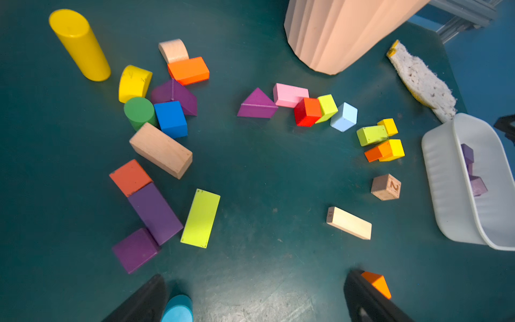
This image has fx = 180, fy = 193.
Does the extended centerline of the gripper come within 4 cm of the pink block at column 288, row 94? Return JSON.
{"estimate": false}
teleop check: sideways distance from claw to the purple cube at column 135, row 251? [centimeters] A rough figure will do. Return JSON. Positive means right.
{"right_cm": -11}
Right or left: which way to slide the gripper toward the orange block at column 188, row 72? Return JSON.
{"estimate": "left"}
How much distance separates the camera from the orange block at column 188, row 72? [centimeters] A rough figure will do. Return JSON.
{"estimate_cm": 25}
Along the approach vector, what's the offset from the TCP to the purple cube at column 135, row 251? [centimeters] A rough figure will do. Return JSON.
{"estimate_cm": 6}
Checking: how far is the pink block at column 288, row 94 from my camera right now? [centimeters] A rough figure will do. Return JSON.
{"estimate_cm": 29}
